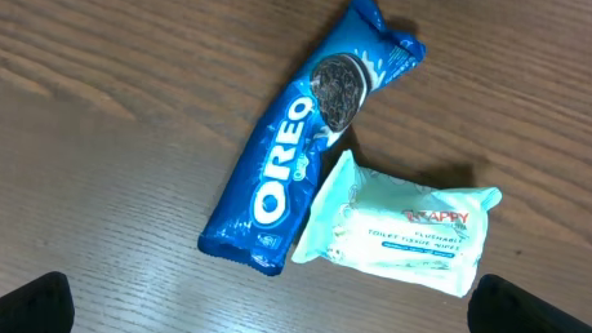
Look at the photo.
the mint-green soft pack at (401, 232) z-depth: 0.27 metres
distance camera to the blue Oreo pack at (297, 168): 0.27 metres
more distant: the surface at (225, 312) or the surface at (52, 306): the surface at (225, 312)
straight-line distance the blue Oreo pack at (297, 168) to the surface at (228, 288): 0.10 metres
farther from lens, the surface at (551, 75) or the surface at (325, 96): the surface at (551, 75)
estimated depth of the surface at (218, 133): 0.29 metres
the surface at (521, 114) observed depth: 0.31 metres
viewer distance to the surface at (228, 288): 0.30 metres
